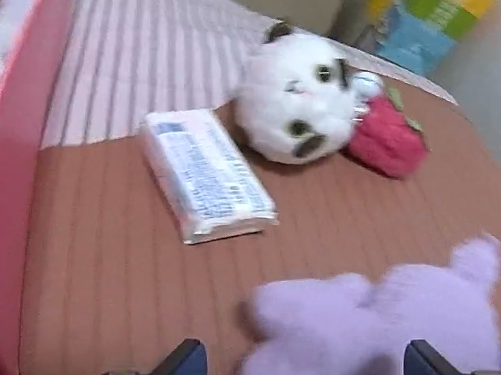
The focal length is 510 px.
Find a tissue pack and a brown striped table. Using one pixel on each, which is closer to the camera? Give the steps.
Tissue pack: at (208, 176), depth ≈ 23.1 cm
Brown striped table: at (105, 274), depth ≈ 19.9 cm
Comparison: 19.9 < 23.1
Closer: brown striped table
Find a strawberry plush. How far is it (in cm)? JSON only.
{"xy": [385, 137], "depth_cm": 30.3}
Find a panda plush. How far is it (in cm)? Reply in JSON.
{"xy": [300, 100], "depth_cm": 25.2}
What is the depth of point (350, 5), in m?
1.119
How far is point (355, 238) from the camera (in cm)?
27.4
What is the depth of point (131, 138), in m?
0.263
